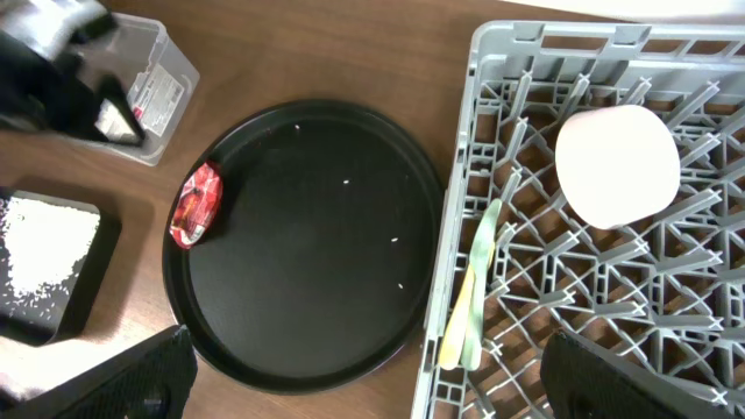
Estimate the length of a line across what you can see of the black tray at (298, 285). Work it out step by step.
Actual size: about 36.1 cm
Edge pixels: (274, 391), (325, 101)
Size in pixels = sqrt((325 - 274)^2 + (391 - 101)^2) = 294 px
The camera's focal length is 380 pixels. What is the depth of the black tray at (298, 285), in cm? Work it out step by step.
Distance = focal length * actual size / size in pixels = 380 * 36.1 / 294 = 46.7 cm
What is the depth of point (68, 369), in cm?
48.5
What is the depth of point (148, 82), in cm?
48.6
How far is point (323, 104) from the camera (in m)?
0.51
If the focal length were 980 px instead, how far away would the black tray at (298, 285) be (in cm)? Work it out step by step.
Distance = focal length * actual size / size in pixels = 980 * 36.1 / 294 = 120.3 cm
